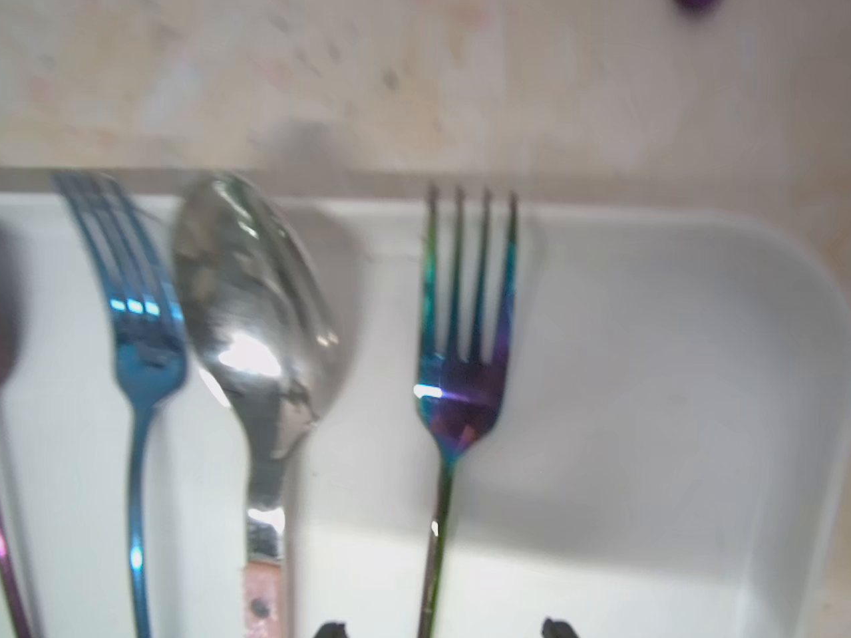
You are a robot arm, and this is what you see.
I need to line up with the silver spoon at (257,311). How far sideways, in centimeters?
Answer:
4.6 centimeters left or so.
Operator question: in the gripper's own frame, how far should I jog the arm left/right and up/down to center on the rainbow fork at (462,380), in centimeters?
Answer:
Go 0.2 centimeters right and 3.5 centimeters up.
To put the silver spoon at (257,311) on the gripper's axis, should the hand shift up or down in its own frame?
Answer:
The gripper should go up.
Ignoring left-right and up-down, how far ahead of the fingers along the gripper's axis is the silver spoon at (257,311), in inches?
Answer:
Around 1.4 inches to go.
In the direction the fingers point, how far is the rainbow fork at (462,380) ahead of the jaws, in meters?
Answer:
Roughly 0.033 meters.
